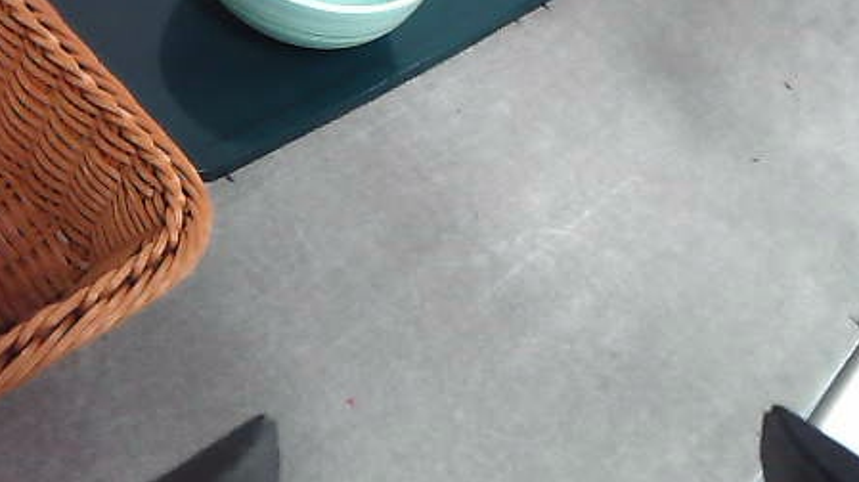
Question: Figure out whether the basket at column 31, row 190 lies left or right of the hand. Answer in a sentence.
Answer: Relative to the end effector, the basket at column 31, row 190 falls on the left.

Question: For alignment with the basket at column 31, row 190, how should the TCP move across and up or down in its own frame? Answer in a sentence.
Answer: The sideways and vertical offset from the gripper's axis to the basket at column 31, row 190 is 7.3 inches to the left and 1.2 inches down.

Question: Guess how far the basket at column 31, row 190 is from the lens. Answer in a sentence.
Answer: The basket at column 31, row 190 appears at a camera distance of 13.0 inches.

